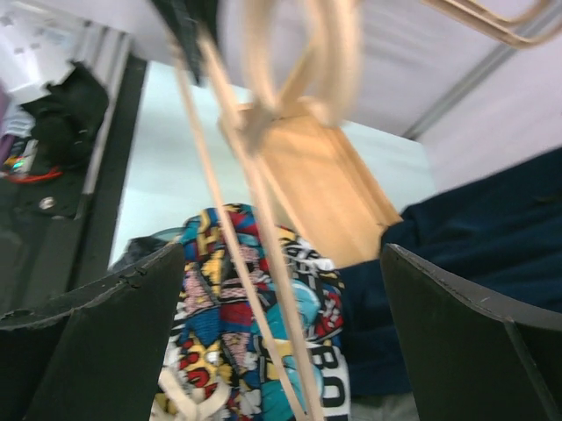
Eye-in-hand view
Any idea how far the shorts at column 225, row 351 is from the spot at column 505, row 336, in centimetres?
35.0 centimetres
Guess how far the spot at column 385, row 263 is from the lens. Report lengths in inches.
5.5 inches
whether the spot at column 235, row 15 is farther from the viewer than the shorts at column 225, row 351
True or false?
true
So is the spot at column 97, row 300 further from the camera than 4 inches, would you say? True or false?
false
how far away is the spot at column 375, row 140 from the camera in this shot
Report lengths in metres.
0.852 metres
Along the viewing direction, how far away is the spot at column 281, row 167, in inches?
26.1 inches
